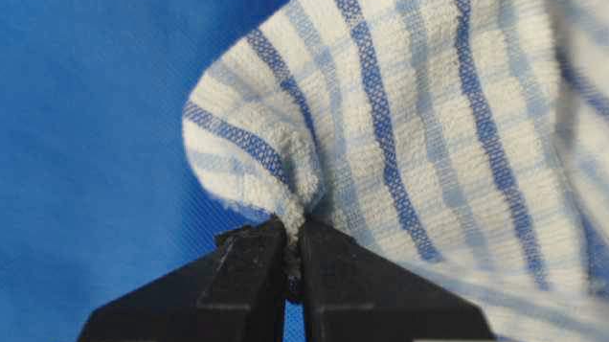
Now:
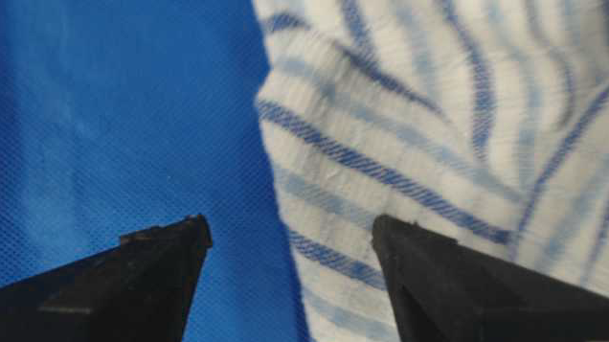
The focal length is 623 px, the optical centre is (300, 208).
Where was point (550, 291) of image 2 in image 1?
on the gripper
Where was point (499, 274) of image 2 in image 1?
on the gripper
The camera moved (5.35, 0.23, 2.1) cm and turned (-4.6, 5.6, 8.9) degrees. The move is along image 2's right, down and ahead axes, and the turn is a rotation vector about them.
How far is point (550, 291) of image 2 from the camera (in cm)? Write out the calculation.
Match in image 1: it moves with the camera, so can't triangulate
Estimated depth ≈ 9.2 cm
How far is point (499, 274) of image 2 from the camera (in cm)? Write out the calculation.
Match in image 1: it moves with the camera, so can't triangulate
Estimated depth ≈ 10.2 cm
